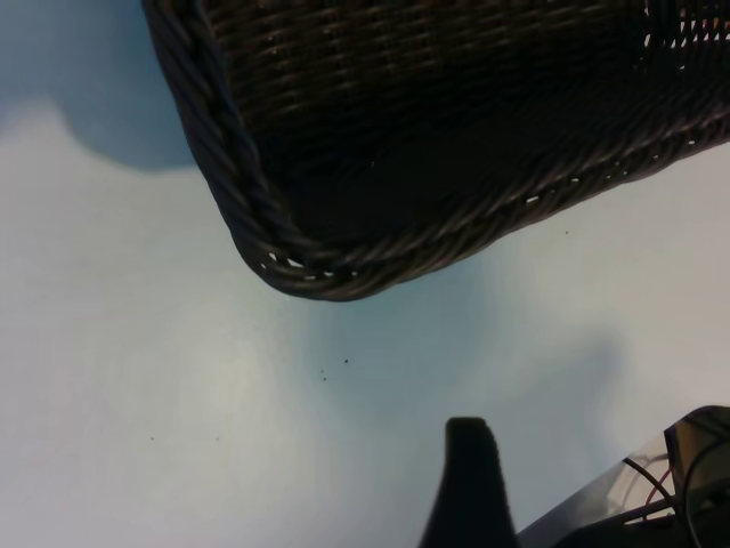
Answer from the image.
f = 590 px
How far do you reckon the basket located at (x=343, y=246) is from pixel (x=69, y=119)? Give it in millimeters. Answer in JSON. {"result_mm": 104}
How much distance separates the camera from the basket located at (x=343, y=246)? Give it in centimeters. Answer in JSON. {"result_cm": 15.8}
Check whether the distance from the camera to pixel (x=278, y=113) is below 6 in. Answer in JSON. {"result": false}
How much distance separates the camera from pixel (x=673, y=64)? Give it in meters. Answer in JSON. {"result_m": 0.252}
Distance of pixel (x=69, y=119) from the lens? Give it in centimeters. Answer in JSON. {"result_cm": 19.1}
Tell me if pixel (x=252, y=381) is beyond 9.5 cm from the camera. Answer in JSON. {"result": true}
